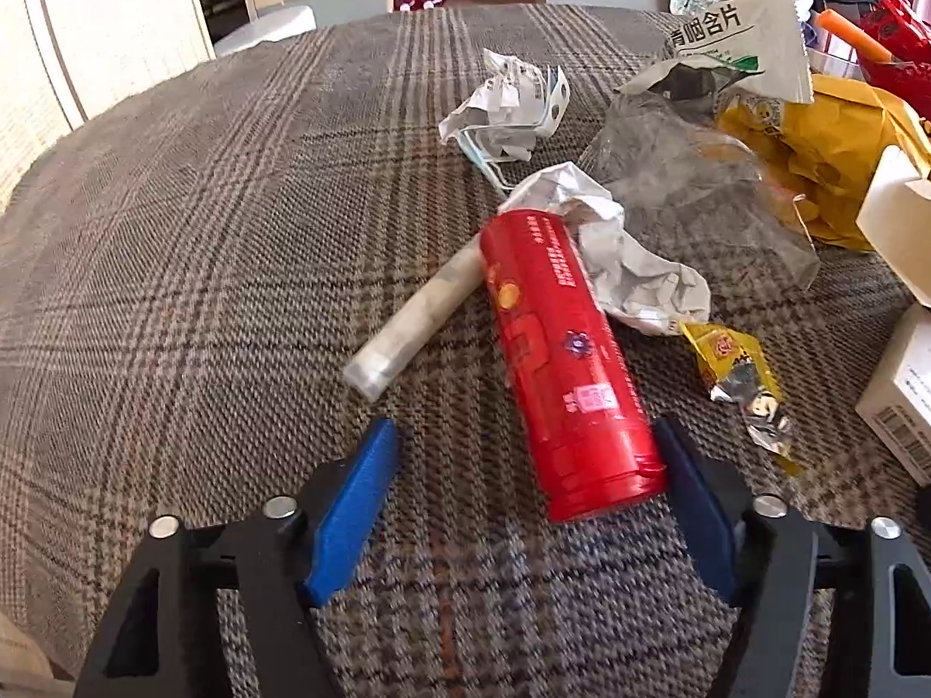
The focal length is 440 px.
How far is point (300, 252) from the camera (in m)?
0.16
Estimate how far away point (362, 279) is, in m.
0.15
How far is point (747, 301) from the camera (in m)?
0.15
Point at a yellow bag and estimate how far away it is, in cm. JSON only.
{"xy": [822, 149], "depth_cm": 13.8}
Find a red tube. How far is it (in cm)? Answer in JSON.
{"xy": [590, 441], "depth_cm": 9.2}
